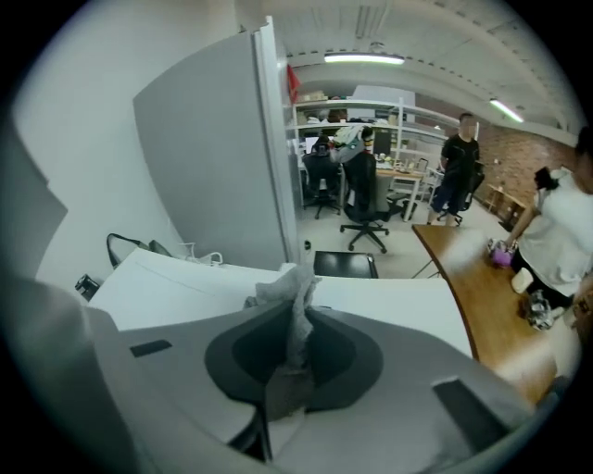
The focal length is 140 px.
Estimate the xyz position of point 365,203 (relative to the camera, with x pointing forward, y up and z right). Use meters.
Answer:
(1.301, 0.313, 0.683)

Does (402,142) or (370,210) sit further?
(402,142)

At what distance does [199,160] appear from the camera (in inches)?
14.74

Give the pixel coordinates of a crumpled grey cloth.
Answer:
(299, 302)

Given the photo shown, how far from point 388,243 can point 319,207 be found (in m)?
1.239

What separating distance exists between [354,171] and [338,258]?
84.8cm

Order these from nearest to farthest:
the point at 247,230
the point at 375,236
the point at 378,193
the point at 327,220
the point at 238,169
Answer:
1. the point at 238,169
2. the point at 247,230
3. the point at 378,193
4. the point at 375,236
5. the point at 327,220

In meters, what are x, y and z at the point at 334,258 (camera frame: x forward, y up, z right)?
(0.900, -0.161, 0.249)

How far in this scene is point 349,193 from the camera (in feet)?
4.831

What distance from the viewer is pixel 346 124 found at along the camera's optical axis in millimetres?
2218

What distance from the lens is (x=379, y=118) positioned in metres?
2.127

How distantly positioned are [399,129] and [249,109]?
3210 millimetres

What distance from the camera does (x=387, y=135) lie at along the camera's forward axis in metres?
1.943

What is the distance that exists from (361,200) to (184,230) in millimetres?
1439

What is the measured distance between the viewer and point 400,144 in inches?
85.96

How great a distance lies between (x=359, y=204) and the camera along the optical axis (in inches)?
53.64

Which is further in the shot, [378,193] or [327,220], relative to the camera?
[327,220]

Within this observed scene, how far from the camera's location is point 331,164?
1.800 meters
